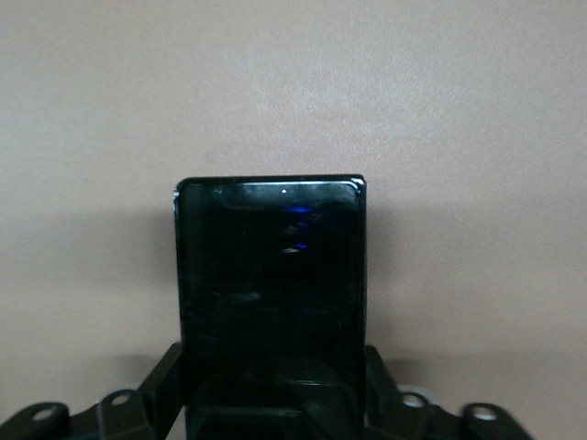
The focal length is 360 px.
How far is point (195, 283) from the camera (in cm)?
12.7
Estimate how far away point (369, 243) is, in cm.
14.1
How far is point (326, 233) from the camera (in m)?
0.122
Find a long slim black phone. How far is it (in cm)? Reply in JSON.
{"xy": [271, 247], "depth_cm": 12.4}
